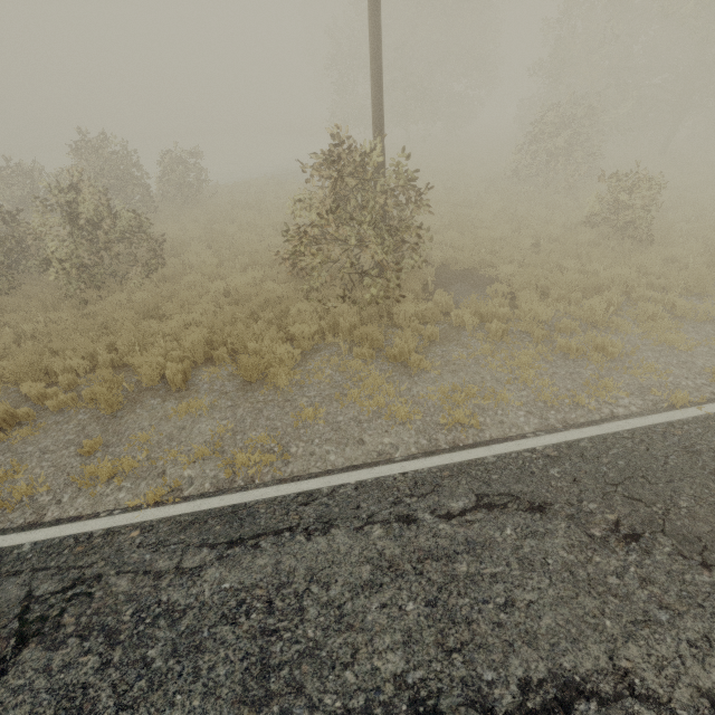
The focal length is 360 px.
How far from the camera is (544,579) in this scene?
11.6ft

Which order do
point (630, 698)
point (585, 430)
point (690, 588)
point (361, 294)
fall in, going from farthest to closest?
point (361, 294), point (585, 430), point (690, 588), point (630, 698)

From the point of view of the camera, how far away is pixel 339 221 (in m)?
8.73

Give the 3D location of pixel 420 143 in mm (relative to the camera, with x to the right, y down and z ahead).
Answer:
(5129, -17383, 29047)

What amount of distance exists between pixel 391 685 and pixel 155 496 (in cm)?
349

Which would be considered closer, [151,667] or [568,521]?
[151,667]

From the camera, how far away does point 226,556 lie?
3955mm

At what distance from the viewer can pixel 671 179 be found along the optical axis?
15.8 meters

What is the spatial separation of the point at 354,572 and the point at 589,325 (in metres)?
6.68

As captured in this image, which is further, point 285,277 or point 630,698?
point 285,277

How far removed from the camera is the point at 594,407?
544 centimetres

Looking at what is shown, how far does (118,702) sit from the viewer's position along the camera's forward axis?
3010mm

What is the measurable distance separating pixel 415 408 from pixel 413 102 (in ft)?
84.3

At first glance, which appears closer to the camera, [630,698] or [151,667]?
[630,698]

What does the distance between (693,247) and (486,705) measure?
11.5 metres

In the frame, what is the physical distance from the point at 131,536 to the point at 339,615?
8.76ft

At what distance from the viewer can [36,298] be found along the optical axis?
9.23 metres

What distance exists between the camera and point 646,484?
4.28 meters

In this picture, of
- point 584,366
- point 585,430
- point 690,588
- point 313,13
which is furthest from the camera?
point 313,13

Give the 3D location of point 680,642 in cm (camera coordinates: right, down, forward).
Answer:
(276, 243, 305)

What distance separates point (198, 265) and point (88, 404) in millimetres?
6825
